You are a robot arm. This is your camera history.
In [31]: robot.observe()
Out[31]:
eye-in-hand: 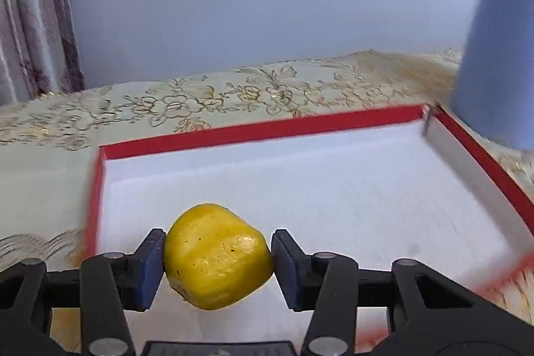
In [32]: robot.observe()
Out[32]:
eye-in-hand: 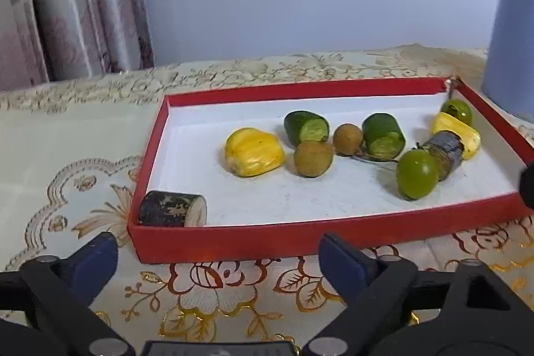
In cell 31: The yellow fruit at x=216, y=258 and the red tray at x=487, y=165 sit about 267mm from each other.
